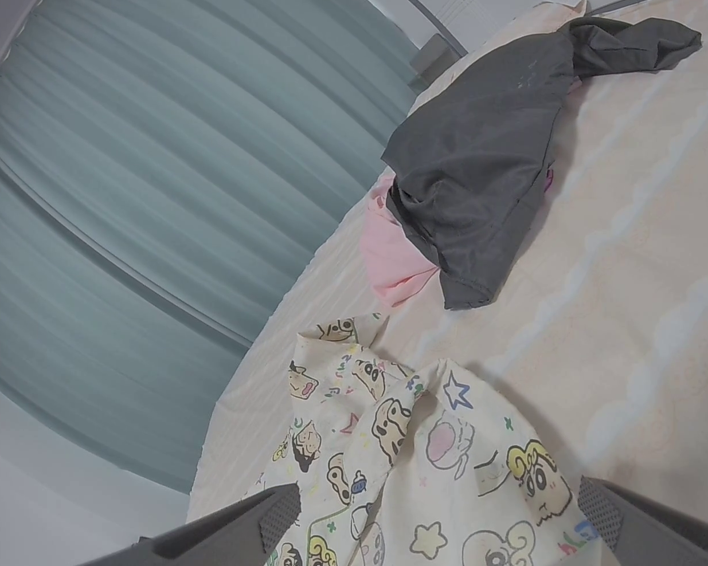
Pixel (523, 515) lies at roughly 3.6 in from the camera.
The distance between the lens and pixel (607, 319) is 4.7 in.
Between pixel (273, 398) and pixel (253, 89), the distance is 53.8 in.
